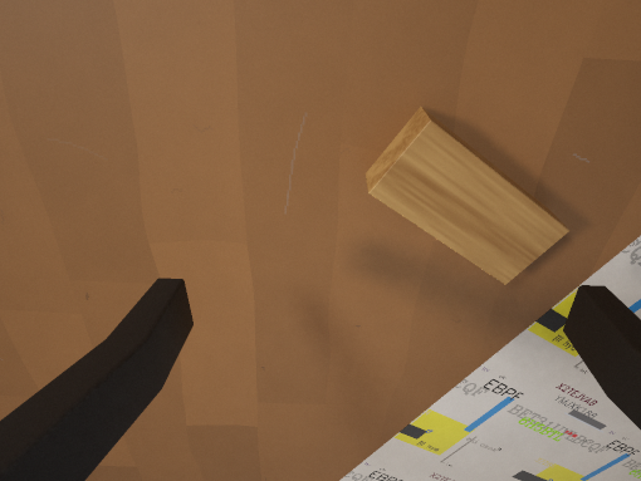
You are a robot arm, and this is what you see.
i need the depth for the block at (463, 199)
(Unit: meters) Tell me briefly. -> The camera is 0.128 m from the block at (463, 199).
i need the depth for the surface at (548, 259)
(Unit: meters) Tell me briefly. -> The camera is 0.160 m from the surface at (548, 259).
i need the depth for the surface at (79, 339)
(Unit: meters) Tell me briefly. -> The camera is 0.193 m from the surface at (79, 339).
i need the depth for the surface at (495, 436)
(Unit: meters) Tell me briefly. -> The camera is 0.229 m from the surface at (495, 436).
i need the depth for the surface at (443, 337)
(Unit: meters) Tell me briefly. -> The camera is 0.186 m from the surface at (443, 337).
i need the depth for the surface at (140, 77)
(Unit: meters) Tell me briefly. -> The camera is 0.128 m from the surface at (140, 77).
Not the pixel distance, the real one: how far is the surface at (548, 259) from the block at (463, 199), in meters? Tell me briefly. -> Estimated: 0.061 m.
